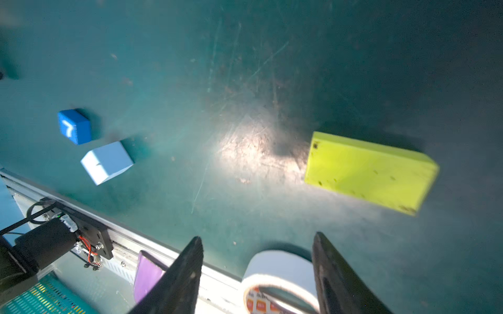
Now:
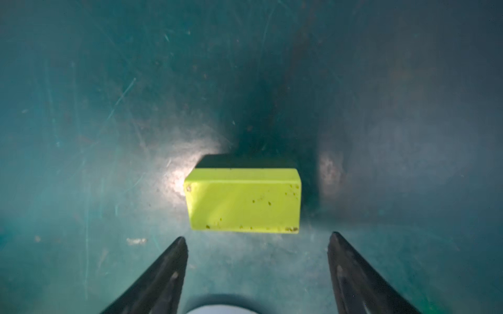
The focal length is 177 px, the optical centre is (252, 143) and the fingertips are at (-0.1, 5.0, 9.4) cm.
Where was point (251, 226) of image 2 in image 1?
[364, 194]
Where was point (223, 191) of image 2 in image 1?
[349, 155]
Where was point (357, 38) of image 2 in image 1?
out of view
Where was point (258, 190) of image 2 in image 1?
[386, 163]
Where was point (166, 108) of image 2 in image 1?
[307, 73]
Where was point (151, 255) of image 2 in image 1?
[250, 195]
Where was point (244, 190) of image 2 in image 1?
[371, 160]
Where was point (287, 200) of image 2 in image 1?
[414, 180]
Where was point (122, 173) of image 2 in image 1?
[250, 123]
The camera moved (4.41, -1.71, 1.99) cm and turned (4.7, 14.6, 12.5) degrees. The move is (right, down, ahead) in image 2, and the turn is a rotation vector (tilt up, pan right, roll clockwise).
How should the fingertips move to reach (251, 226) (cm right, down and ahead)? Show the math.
Match in image 1: (364, 194)
Lens distortion: small
Without the rotation = (364, 194) rotated by (-4.7, -14.6, -12.5) degrees = (319, 184)
Shift in x = 319 − 251 = 68 px
Pixels from centre = 319 − 252 = 67 px
Depth = (focal length × move right − pixels from centre × move ahead) / shift = (177 × 4.41 − 67 × 1.99) / 68 = (780.57 − 133.33) / 68 = 647.24 / 68 = 9.5 cm
Right of the camera ≈ -0.1 cm
Down from the camera ≈ 4.2 cm
Offset = (right, down, depth) − fingertips = (-0.1, 4.2, 9.5) − (-0.1, 5.0, 9.4) = (0.0, -0.8, 0.1) cm
If I closed now, would that point be between the fingertips? yes
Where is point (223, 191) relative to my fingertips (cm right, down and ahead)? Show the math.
Match in image 1: (349, 155)
Lens distortion: small
Without the rotation = (349, 155) rotated by (-4.7, -14.6, -12.5) degrees = (299, 153)
Shift in x = 299 − 223 = 76 px
Pixels from centre = 299 − 252 = 47 px
Depth = (focal length × move right − pixels from centre × move ahead) / shift = (177 × 4.41 − 47 × 1.99) / 76 = (780.57 − 93.53) / 76 = 687.04 / 76 = 9.0 cm
Right of the camera ≈ -1.5 cm
Down from the camera ≈ 2.3 cm
Offset = (right, down, depth) − fingertips = (-1.5, 2.3, 9.0) − (-0.1, 5.0, 9.4) = (-1.4, -2.7, -0.4) cm
If I closed now, would that point be between the fingertips? no
